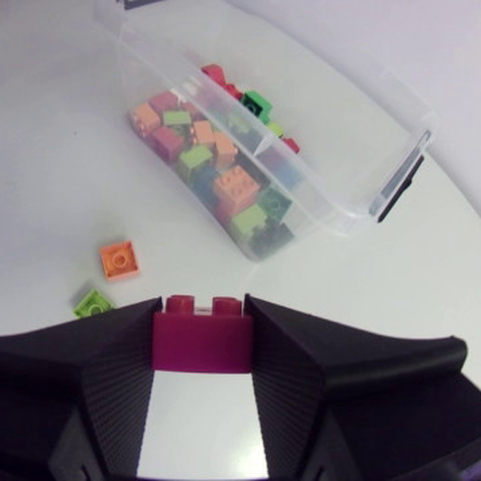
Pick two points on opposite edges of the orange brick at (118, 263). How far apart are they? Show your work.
True size ≈ 3.3 cm
Edges: (114, 243), (122, 277)
Size in pixels = √((122 - 114)² + (277 - 243)²) = 35 px
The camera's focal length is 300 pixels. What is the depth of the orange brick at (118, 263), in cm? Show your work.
Depth = focal length × true size / size in pixels = 300 × 3.3 / 35 = 28.3 cm
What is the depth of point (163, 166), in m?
0.35
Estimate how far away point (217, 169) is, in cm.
25.0
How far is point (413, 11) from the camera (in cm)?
30.9
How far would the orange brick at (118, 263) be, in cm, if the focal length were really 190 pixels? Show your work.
Depth = focal length × true size / size in pixels = 190 × 3.3 / 35 = 17.9 cm
